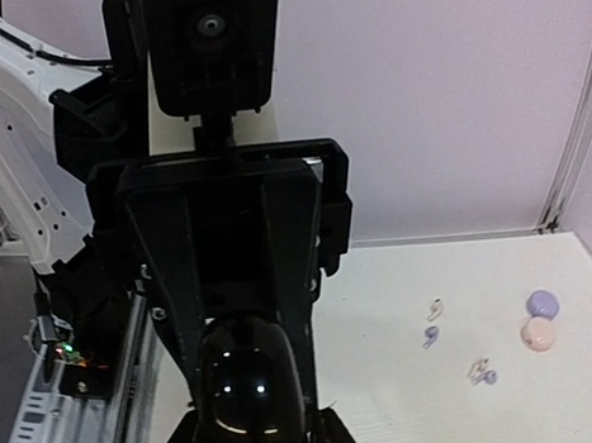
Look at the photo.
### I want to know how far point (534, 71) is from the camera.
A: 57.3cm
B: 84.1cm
A: 57.3cm

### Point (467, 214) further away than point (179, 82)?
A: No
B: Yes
B: Yes

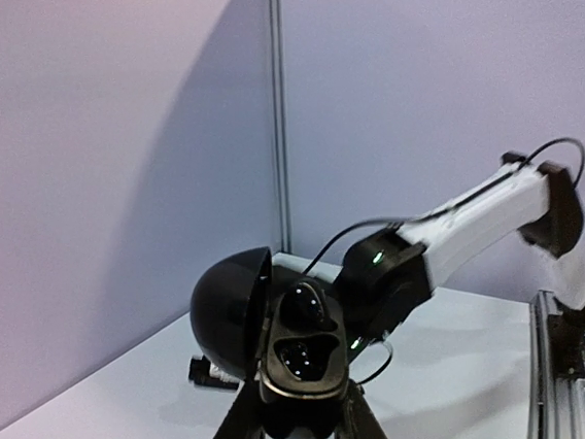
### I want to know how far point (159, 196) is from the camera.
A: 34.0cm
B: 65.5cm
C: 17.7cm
B: 65.5cm

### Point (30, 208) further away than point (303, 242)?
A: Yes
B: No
B: No

